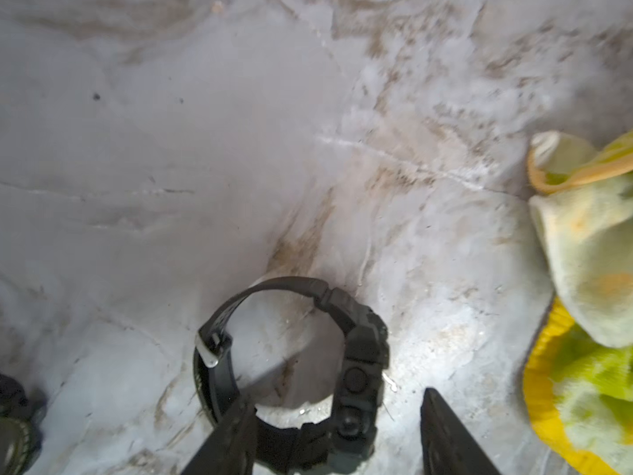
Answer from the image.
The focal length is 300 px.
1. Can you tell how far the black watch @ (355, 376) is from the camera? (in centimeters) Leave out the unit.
10.0
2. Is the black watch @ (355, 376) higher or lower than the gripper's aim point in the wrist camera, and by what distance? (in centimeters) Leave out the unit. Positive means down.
-0.4
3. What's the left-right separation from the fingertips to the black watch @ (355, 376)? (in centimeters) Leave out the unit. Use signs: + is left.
-0.8
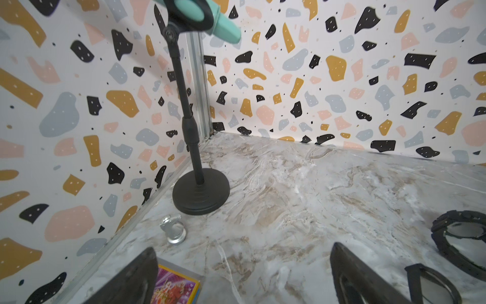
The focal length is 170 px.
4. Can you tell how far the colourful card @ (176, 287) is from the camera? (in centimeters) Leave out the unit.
21.4
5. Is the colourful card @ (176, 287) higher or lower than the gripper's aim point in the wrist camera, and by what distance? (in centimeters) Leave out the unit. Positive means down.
14.4
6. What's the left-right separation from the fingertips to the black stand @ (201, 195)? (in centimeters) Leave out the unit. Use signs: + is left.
7.4
